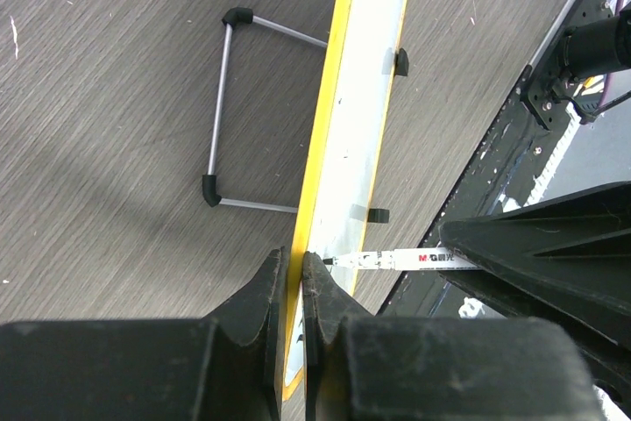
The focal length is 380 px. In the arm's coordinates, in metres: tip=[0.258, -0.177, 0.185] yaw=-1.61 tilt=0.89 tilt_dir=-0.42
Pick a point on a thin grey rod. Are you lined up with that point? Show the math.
Thin grey rod: pixel (272, 25)
Going straight down, the gripper lands at: (205, 222)
Offset right in the image ≈ 0.055 m
Offset up in the image ≈ 0.162 m
Image right, in the arm's axes = (cos(yaw), sin(yaw)) = (cos(-1.61), sin(-1.61)) = (-0.039, -0.999)
Image up, in the arm's axes = (-sin(yaw), cos(yaw)) = (0.999, -0.039)
Move = offset right × image right + offset up × image up = 0.055 × (-0.039, -0.999) + 0.162 × (0.999, -0.039) = (0.160, -0.061) m
Goal = tip + move = (0.258, -0.177) + (0.160, -0.061) = (0.418, -0.238) m
Distance to move = √(0.160² + (-0.061)²) = 0.171 m
Lined up (within 0.02 m)? 0.171 ≥ 0.02, so no
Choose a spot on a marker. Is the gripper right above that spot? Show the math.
Marker: pixel (434, 258)
Going straight down, the gripper lands at: (205, 222)
Offset right in the image ≈ 0.066 m
Offset up in the image ≈ -0.004 m
Image right, in the arm's axes = (cos(yaw), sin(yaw)) = (cos(-1.61), sin(-1.61)) = (-0.039, -0.999)
Image up, in the arm's axes = (-sin(yaw), cos(yaw)) = (0.999, -0.039)
Move = offset right × image right + offset up × image up = 0.066 × (-0.039, -0.999) + (-0.004) × (0.999, -0.039) = (-0.007, -0.066) m
Goal = tip + move = (0.258, -0.177) + (-0.007, -0.066) = (0.251, -0.243) m
Distance to move = √((-0.007)² + (-0.066)²) = 0.066 m
Lined up (within 0.02 m)? 0.066 ≥ 0.02, so no
